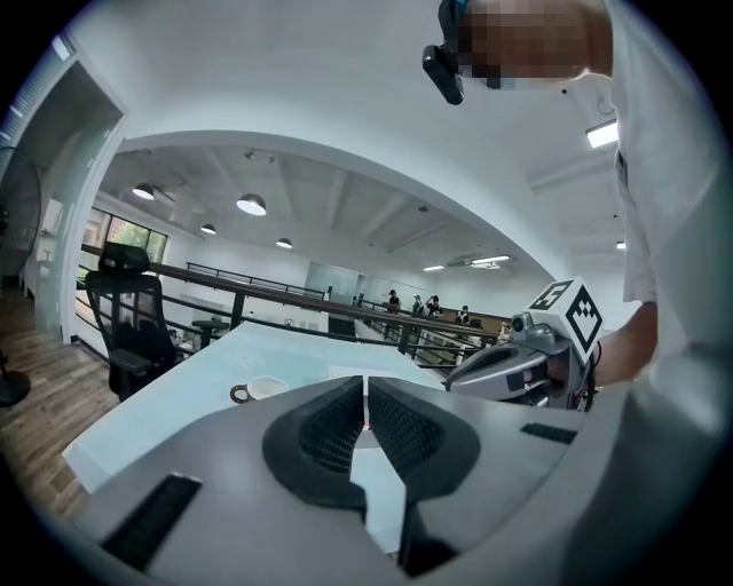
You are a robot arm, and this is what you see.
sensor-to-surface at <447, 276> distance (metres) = 6.40
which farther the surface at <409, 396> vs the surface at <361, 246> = surface at <361, 246>
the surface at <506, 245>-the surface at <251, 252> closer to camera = surface at <506, 245>
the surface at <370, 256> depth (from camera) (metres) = 6.41
